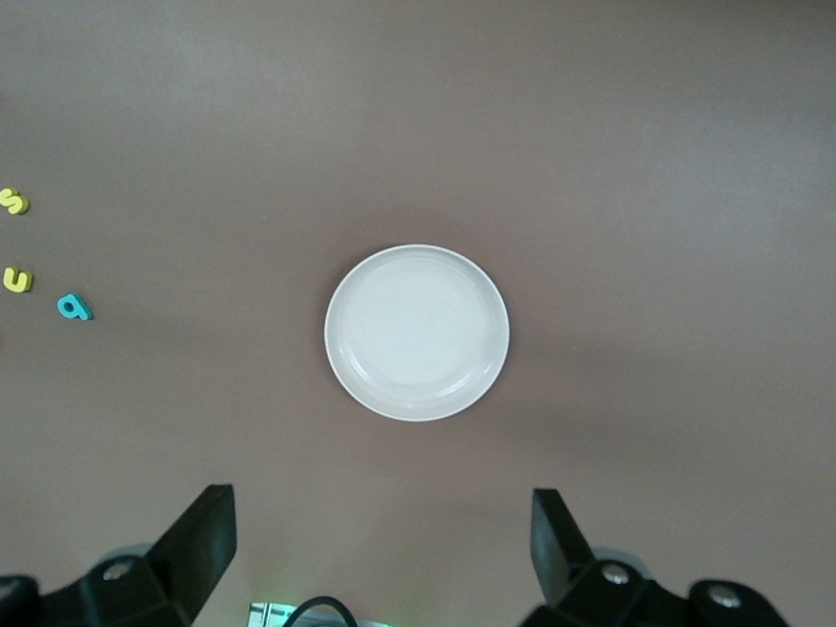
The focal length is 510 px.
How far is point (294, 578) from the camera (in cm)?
64.8
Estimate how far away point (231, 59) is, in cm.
49.7
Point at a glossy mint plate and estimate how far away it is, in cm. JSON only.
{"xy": [416, 320], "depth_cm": 56.0}
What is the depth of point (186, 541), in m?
0.12
